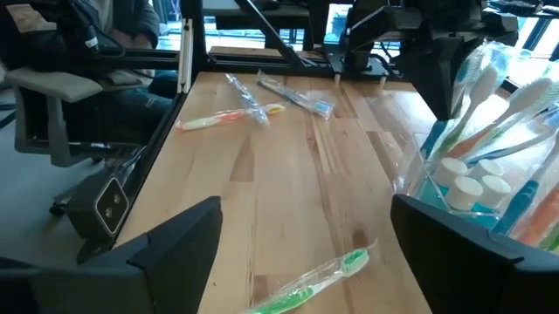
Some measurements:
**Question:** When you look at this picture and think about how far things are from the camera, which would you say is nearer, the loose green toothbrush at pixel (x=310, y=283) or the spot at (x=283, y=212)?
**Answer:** the loose green toothbrush at pixel (x=310, y=283)

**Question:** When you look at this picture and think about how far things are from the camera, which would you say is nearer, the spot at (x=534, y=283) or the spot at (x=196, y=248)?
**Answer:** the spot at (x=534, y=283)

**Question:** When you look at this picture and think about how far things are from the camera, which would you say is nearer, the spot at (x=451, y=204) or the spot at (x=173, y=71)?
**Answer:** the spot at (x=451, y=204)

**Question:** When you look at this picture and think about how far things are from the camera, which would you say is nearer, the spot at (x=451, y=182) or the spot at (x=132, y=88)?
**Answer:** the spot at (x=451, y=182)

